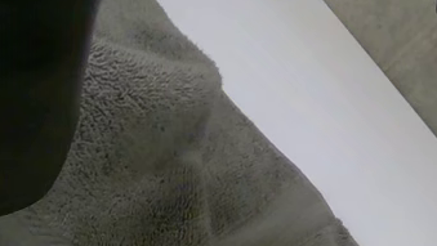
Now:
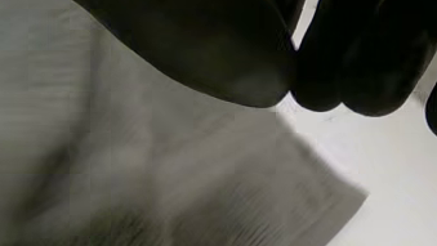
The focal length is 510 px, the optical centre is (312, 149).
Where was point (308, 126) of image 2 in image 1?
[345, 200]
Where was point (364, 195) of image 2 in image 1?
out of view
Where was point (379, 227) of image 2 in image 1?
out of view
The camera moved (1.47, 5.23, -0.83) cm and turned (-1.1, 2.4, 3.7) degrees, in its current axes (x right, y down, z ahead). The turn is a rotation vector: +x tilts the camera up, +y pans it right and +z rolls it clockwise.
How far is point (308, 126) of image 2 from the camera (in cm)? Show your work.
In image 1: (345, 200)
Lens distortion: small
With the camera's turn undone = (345, 200) rotated by (1.1, -2.4, -3.7) degrees = (326, 189)
Shift in y = 189 - 126 = 63 px
Pixels from centre = 189 - 149 = 40 px
Depth = (focal length · move down - pixels from centre · move ahead) / shift = (510 · 5.23 - 40 · (-0.83)) / 63 = (2667.3 - (-33.2)) / 63 = 2700.5 / 63 = 42.9 cm
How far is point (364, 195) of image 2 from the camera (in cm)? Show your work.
In image 1: out of view, so can't triangulate
Depth ≈ 38.3 cm
